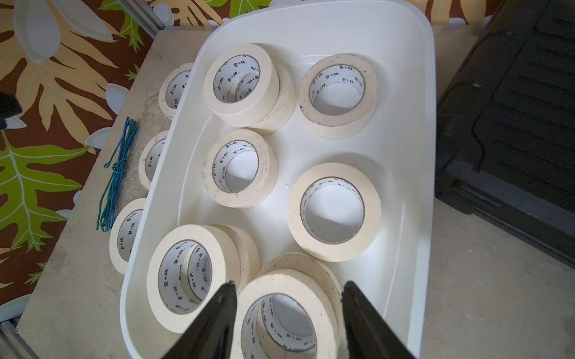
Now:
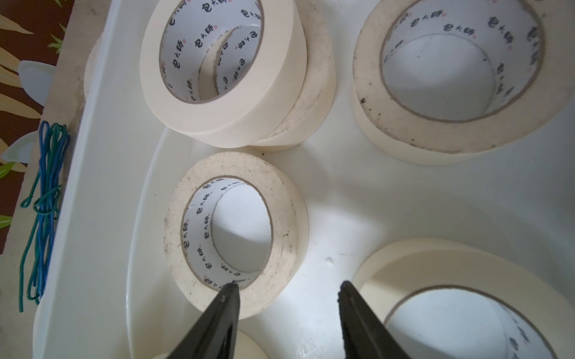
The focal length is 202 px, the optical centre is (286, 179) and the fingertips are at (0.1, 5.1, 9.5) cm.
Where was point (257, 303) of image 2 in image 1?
[249, 195]
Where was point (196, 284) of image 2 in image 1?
[218, 191]
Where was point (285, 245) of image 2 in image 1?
[264, 168]
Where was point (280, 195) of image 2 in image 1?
[263, 147]
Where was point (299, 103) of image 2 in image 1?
[274, 107]
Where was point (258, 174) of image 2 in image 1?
[253, 138]
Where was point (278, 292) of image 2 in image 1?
[260, 195]
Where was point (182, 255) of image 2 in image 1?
[212, 178]
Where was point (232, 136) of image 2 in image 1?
[243, 119]
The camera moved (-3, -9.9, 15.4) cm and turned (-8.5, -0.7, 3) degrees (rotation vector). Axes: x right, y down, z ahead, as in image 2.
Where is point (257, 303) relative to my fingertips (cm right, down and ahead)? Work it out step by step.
Match in image 1: (249, 195)
Lens distortion: small
With the camera's turn undone = (249, 195) rotated by (8.5, 0.7, -3) degrees = (252, 167)
Shift in y = 167 − 303 = -136 px
Pixels from centre = 167 − 179 = -12 px
Depth = (focal length × move down − pixels from centre × move ahead) ÷ shift = (202 × (-9.9) − (-12) × 15.4) ÷ (-136) = (-1999.8 − (-184.8)) ÷ (-136) = -1815 ÷ (-136) = 13.3 cm
Right of the camera ≈ -1.9 cm
Down from the camera ≈ 7.6 cm
Offset = (right, down, depth) − fingertips = (-1.9, 7.6, 13.3) − (0.1, 5.1, 9.5) = (-2.0, 2.5, 3.8) cm
Between the fingers? no
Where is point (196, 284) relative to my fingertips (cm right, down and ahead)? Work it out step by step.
Match in image 1: (218, 191)
Lens distortion: small
With the camera's turn undone = (218, 191) rotated by (8.5, 0.7, -3) degrees = (221, 164)
Shift in y = 164 − 284 = -120 px
Pixels from centre = 164 − 179 = -15 px
Depth = (focal length × move down − pixels from centre × move ahead) ÷ shift = (202 × (-9.9) − (-15) × 15.4) ÷ (-120) = (-1999.8 − (-231)) ÷ (-120) = -1768.8 ÷ (-120) = 14.7 cm
Right of the camera ≈ -6.5 cm
Down from the camera ≈ 7.2 cm
Offset = (right, down, depth) − fingertips = (-6.5, 7.2, 14.7) − (0.1, 5.1, 9.5) = (-6.6, 2.1, 5.2) cm
Between the fingers? no
